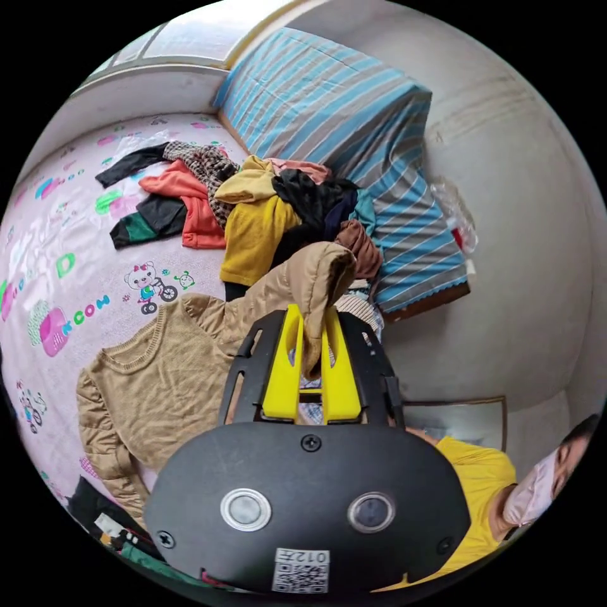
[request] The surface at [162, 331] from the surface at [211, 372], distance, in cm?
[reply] 19 centimetres
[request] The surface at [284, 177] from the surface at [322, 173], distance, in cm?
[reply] 28 centimetres
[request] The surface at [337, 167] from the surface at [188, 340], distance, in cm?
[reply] 104 centimetres
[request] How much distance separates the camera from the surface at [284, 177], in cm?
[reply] 59 centimetres
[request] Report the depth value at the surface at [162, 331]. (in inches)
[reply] 16 inches
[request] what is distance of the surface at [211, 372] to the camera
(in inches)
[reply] 18 inches
